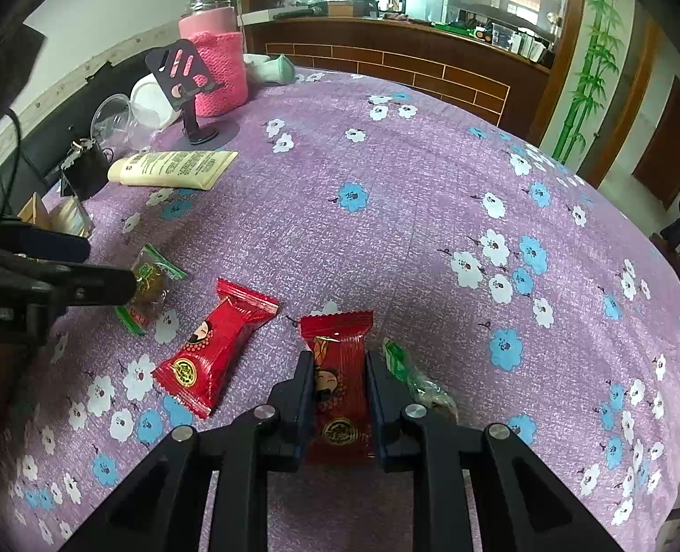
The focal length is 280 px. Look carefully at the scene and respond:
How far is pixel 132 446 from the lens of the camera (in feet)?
0.303

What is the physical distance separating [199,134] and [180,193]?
10.6cm

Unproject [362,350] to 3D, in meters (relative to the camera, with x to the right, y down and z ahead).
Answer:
(0.009, 0.031, 0.112)

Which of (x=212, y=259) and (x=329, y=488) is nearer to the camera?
(x=329, y=488)

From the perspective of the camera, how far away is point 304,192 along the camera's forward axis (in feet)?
0.606

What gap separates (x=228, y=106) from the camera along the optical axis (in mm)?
272

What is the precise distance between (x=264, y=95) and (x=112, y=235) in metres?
0.256

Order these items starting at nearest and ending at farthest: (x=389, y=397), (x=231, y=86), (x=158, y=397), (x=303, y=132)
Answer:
(x=389, y=397) < (x=158, y=397) < (x=303, y=132) < (x=231, y=86)

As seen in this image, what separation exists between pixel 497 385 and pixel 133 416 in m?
0.192

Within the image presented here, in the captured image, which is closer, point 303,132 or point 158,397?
point 158,397

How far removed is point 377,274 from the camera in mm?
150

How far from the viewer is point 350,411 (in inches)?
3.80

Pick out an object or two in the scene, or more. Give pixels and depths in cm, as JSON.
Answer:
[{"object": "green wrapped snack", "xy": [415, 379], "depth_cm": 10.8}, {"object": "red snack packet", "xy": [338, 379], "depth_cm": 10.4}]

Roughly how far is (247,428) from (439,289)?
0.393 feet

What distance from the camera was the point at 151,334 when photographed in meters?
0.128

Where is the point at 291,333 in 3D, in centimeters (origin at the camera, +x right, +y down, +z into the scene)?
(-2.4, 2.8, 13.2)

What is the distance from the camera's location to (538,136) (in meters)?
0.612

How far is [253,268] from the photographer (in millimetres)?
152
